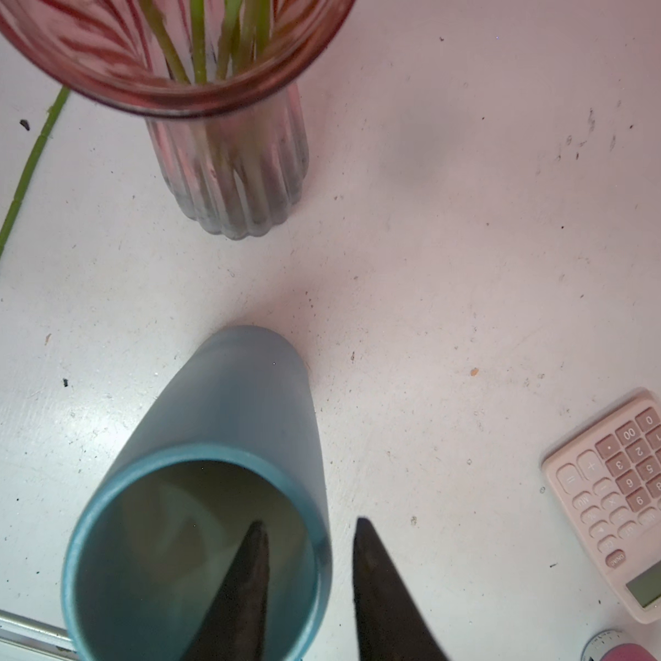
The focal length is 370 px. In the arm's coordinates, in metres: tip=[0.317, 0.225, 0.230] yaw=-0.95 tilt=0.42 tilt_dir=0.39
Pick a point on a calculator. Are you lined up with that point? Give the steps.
Calculator: at (657, 535)
Where the gripper would land: (308, 531)
Gap right in the picture ≈ 0.333 m
Gap up in the picture ≈ -0.130 m
Picture right, in the arm's axes = (cos(yaw), sin(yaw)) = (cos(-0.95), sin(-0.95)) = (0.582, -0.813)
Picture up, in the arm's axes = (-sin(yaw), cos(yaw)) = (0.813, 0.582)
Move = gap right · picture right + gap up · picture up = 0.333 · (0.582, -0.813) + (-0.130) · (0.813, 0.582) = (0.088, -0.346) m
Target = tip + move = (0.317, 0.225) + (0.088, -0.346) = (0.405, -0.121) m
Distance to move = √(0.088² + (-0.346)²) = 0.357 m
Lined up (within 0.02 m)? 0.357 ≥ 0.02, so no
